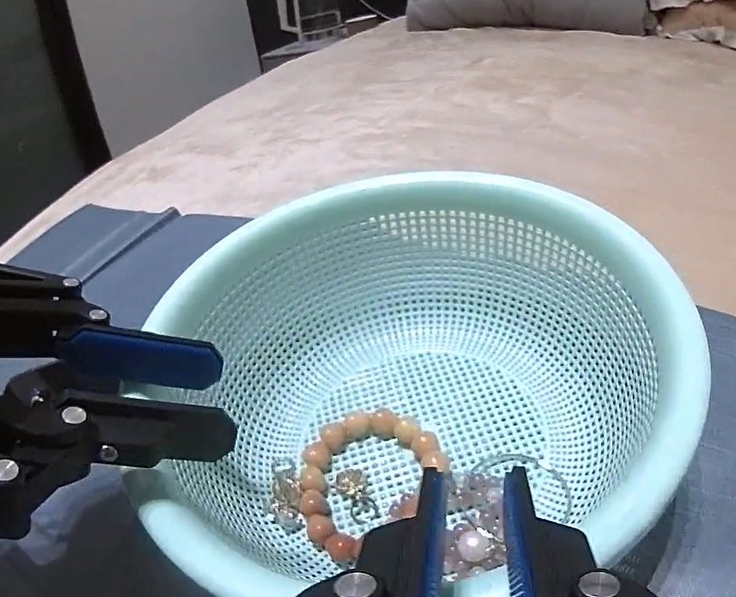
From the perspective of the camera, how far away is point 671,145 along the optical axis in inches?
16.77

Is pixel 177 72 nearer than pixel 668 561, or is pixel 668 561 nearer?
pixel 668 561

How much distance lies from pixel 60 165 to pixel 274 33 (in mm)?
1029

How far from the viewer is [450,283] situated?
10.36 inches

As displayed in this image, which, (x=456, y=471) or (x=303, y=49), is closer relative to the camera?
(x=456, y=471)

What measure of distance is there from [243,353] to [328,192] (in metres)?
0.09

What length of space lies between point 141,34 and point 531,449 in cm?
206.7

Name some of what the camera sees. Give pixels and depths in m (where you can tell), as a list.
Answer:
- pearl (469, 540)
- peach bracelet (344, 461)
- basket (671, 315): 0.157 m

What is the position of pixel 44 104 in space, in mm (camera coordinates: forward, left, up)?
(1474, 1127, 676)

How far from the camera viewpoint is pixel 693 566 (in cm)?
14.7

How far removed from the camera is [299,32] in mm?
1621

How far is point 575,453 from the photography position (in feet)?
0.65

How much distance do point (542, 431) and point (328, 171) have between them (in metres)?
0.35

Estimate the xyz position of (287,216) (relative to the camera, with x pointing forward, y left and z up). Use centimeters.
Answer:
(24.7, 3.8, 3.9)

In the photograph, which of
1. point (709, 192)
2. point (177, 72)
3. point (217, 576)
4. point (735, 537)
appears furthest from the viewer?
point (177, 72)

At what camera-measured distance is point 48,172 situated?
5.102 feet

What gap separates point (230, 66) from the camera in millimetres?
2089

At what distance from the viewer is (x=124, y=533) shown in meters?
0.21
